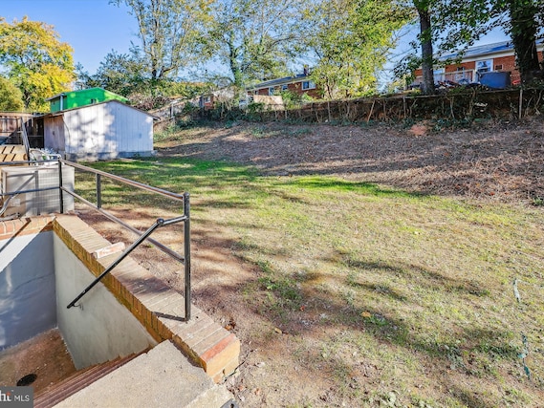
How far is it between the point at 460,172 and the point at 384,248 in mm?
4027

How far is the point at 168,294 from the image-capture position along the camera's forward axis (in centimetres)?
228

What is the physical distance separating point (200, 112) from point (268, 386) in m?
19.9

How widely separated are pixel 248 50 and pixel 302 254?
69.9 feet

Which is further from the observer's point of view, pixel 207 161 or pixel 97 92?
pixel 97 92

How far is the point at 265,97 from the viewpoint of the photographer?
21237mm

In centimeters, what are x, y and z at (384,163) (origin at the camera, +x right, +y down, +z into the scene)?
(280, -99, 796)

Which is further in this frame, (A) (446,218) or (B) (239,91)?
(B) (239,91)

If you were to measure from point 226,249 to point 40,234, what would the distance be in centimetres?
231

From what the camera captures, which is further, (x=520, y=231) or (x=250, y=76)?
(x=250, y=76)

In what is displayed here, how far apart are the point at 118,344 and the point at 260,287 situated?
4.13 feet

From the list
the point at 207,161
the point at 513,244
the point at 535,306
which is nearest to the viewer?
the point at 535,306

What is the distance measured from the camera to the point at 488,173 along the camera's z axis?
20.5 feet

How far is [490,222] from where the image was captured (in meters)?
4.47

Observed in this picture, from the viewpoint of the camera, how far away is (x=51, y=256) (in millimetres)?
4013

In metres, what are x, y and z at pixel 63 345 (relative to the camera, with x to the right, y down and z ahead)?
(-2.59, 1.76, 4.01)

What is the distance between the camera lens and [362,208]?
203 inches

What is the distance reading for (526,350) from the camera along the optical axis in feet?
6.75

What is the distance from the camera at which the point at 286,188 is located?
657 cm

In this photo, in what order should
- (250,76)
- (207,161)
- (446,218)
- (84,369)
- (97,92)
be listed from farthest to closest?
(250,76) > (97,92) > (207,161) > (446,218) > (84,369)

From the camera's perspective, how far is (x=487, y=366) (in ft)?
6.34

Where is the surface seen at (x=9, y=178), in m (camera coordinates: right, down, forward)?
(-3.05, -0.30, 3.74)

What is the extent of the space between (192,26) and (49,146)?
14.1 metres
